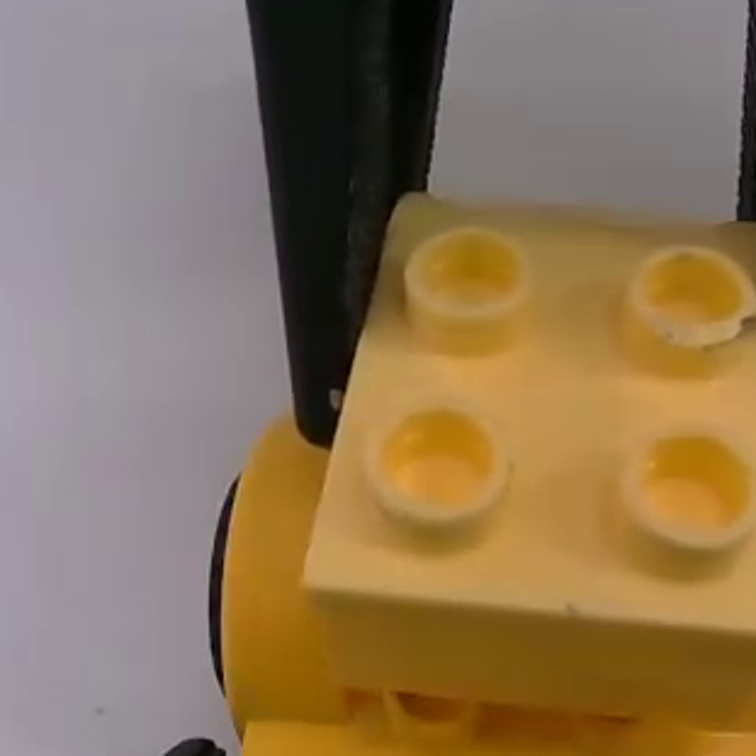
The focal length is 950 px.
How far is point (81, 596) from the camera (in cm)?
11.6
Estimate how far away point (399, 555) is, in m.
0.065
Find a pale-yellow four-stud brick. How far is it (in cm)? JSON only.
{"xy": [557, 390], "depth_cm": 7.3}
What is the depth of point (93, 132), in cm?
16.9
